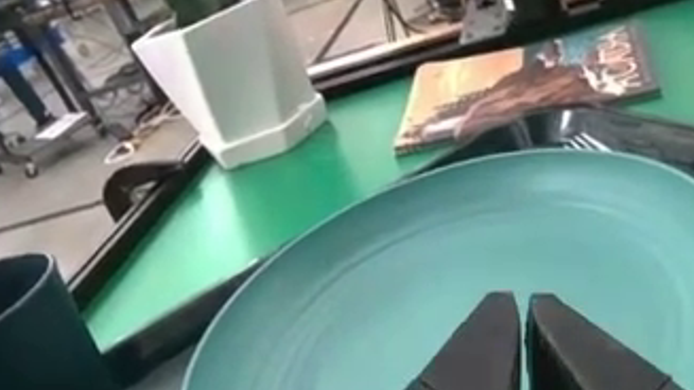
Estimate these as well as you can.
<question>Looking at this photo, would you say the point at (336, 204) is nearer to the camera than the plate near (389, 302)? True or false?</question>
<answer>False</answer>
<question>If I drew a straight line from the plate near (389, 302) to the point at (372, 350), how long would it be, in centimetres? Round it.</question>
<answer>4</answer>
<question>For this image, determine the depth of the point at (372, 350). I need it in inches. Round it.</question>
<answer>14</answer>
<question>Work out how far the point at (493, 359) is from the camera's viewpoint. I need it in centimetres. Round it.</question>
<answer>8</answer>
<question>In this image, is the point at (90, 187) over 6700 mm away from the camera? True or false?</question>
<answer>False</answer>
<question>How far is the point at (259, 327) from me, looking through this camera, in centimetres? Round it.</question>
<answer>37</answer>
